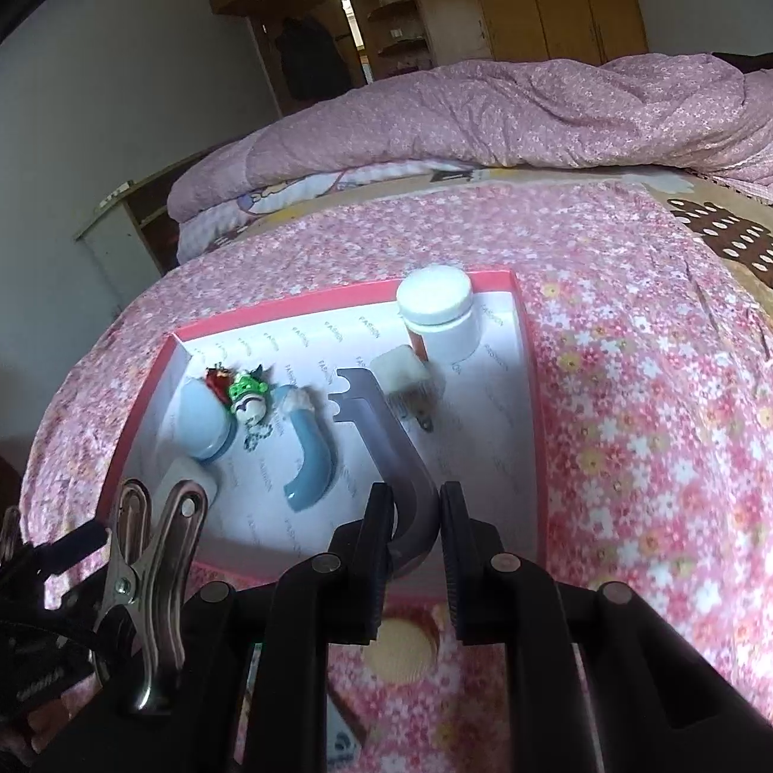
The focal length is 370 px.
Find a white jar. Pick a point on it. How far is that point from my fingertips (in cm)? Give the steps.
Where the fingertips would meet: pixel (422, 500), depth ≈ 12.9 cm
White jar: pixel (436, 296), depth ≈ 18.2 cm
Forward = object depth − fingertip depth = 18.2 − 12.9 = 5.3 cm
Right of the fingertips ≈ 0.7 cm
Down from the fingertips ≈ -8.9 cm
Distance = √(forward² + right² + down²) = √(5.3² + 0.7² + (-8.9)²) = 10.4 cm
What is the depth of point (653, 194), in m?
0.40
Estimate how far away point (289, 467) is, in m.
0.20
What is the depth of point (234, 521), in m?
0.18
